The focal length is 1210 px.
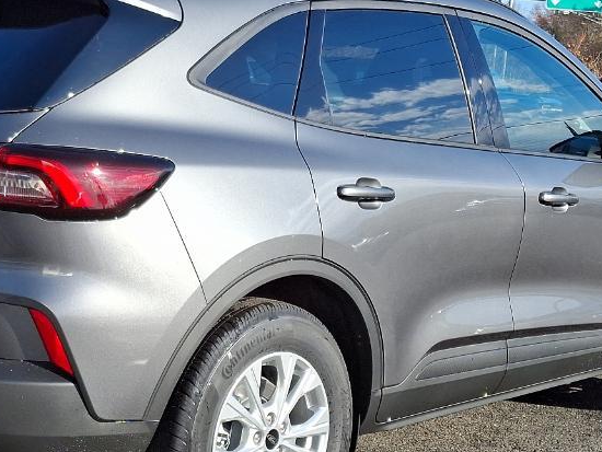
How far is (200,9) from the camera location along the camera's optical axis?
139 inches

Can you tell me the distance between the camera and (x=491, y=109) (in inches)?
175

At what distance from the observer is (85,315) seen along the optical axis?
3012 millimetres

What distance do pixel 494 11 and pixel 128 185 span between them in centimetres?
208

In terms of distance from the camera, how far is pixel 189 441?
327cm

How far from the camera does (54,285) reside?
118 inches

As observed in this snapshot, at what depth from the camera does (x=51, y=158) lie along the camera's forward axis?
3.00m

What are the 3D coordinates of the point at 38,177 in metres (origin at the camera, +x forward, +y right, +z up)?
(3.00, -0.65, 0.12)

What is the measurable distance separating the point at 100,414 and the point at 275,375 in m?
0.63

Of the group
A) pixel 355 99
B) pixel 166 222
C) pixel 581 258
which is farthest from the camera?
pixel 581 258

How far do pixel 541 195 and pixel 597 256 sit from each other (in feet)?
1.62

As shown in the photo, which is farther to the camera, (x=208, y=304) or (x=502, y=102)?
(x=502, y=102)

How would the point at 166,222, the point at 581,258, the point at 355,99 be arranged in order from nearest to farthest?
the point at 166,222
the point at 355,99
the point at 581,258

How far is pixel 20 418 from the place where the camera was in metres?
3.04

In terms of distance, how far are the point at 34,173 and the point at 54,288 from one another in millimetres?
291

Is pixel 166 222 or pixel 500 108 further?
pixel 500 108

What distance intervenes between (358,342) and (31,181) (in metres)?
1.28

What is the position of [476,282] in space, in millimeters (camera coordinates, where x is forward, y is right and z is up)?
(4198, 601, -196)

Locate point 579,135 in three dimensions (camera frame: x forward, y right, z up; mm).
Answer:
(4877, 1097, 357)

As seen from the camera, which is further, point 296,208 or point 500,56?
point 500,56

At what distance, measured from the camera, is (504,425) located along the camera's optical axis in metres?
5.30

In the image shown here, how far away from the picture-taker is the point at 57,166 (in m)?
3.00

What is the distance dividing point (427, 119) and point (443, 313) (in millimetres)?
658
